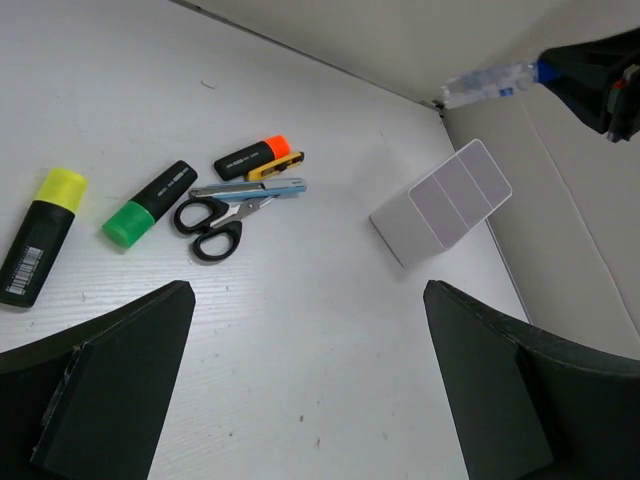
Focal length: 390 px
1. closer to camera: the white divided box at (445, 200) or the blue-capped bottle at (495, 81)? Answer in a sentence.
In this photo, of the white divided box at (445, 200) and the blue-capped bottle at (495, 81), the one closer to the camera is the blue-capped bottle.
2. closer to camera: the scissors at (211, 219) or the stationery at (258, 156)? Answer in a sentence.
In this photo, of the scissors at (211, 219) and the stationery at (258, 156), the one closer to the camera is the scissors.
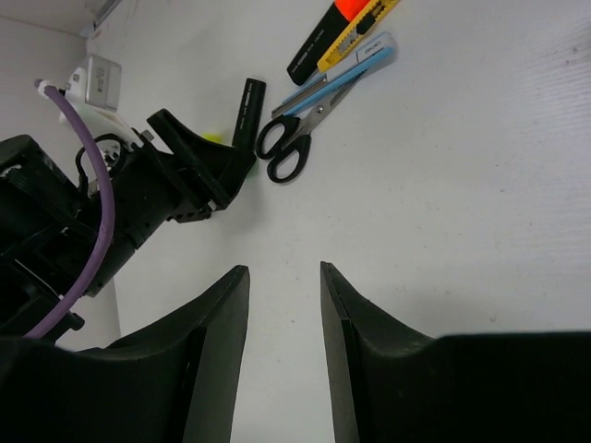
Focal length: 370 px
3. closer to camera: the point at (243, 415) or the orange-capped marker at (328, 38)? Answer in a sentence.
In this photo, of the point at (243, 415) and the orange-capped marker at (328, 38), the one closer to the camera is the orange-capped marker at (328, 38).
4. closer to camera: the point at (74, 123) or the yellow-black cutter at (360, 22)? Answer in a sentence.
In this photo, of the point at (74, 123) and the yellow-black cutter at (360, 22), the one closer to the camera is the point at (74, 123).
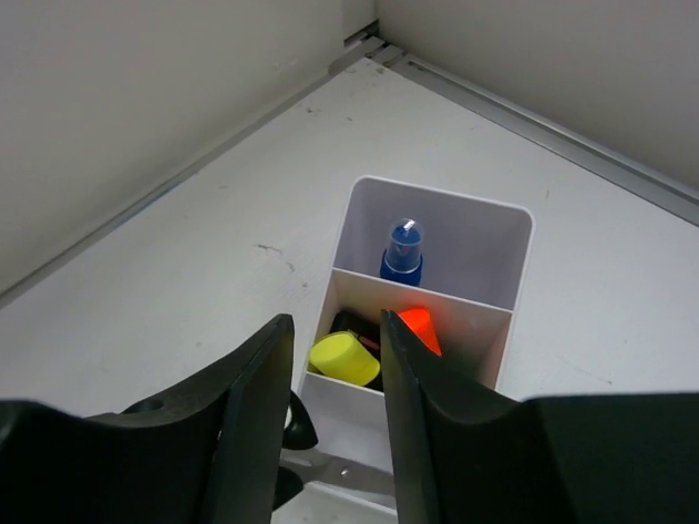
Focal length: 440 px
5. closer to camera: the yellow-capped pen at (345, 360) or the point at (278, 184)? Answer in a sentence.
In this photo, of the yellow-capped pen at (345, 360) and the point at (278, 184), the one closer to the camera is the yellow-capped pen at (345, 360).
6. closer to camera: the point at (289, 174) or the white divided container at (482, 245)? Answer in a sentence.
In this photo, of the point at (289, 174) and the white divided container at (482, 245), the one closer to the camera is the white divided container at (482, 245).
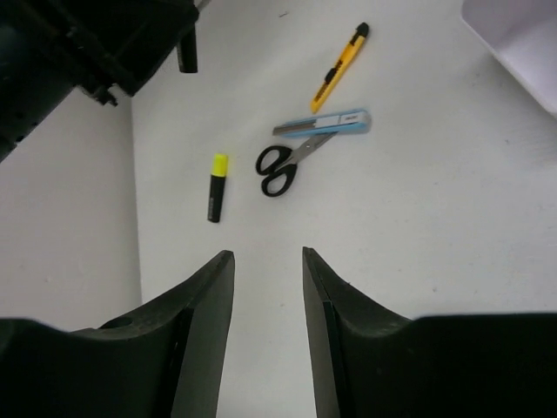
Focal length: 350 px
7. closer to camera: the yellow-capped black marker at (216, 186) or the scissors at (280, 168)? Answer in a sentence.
In this photo, of the yellow-capped black marker at (216, 186) and the scissors at (280, 168), the one closer to the camera is the scissors.
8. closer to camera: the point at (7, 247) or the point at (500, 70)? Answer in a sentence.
In this photo, of the point at (7, 247) and the point at (500, 70), the one closer to the camera is the point at (500, 70).
